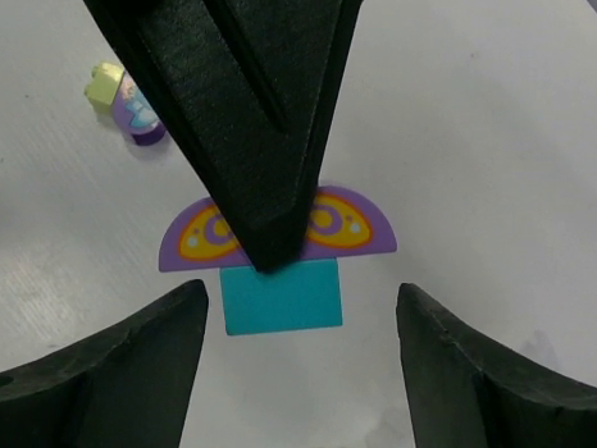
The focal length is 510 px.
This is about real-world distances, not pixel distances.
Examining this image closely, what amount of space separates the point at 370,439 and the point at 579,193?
295 millimetres

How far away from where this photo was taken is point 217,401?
389mm

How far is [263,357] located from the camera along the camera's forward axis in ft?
1.310

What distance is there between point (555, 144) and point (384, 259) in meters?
0.203

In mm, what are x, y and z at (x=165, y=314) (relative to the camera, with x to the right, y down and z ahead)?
(-30, 21, 115)

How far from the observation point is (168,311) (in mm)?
117

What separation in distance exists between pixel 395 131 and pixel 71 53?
0.278 metres

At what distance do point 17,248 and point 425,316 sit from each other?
1.202ft

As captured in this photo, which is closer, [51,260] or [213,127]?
[213,127]

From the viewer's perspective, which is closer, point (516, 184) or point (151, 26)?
point (151, 26)

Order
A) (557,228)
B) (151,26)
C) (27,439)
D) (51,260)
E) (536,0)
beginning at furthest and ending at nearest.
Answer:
(536,0) > (557,228) > (51,260) > (151,26) > (27,439)

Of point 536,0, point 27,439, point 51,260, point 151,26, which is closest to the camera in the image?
point 27,439

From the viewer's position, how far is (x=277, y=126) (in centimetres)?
11.6

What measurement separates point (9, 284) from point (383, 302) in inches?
11.46

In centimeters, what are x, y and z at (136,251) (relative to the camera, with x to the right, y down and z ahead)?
(-12.7, 2.2, 39.8)

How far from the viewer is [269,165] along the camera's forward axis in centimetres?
11.8

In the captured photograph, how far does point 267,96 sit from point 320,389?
1.089 ft

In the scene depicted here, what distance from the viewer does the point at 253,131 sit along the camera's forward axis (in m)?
0.116

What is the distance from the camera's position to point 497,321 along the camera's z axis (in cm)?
43.1

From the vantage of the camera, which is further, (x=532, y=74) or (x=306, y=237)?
(x=532, y=74)

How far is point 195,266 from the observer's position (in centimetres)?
12.4

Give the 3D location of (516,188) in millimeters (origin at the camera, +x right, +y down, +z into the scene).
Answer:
(200, -32, 452)

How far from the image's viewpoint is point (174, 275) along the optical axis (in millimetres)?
400
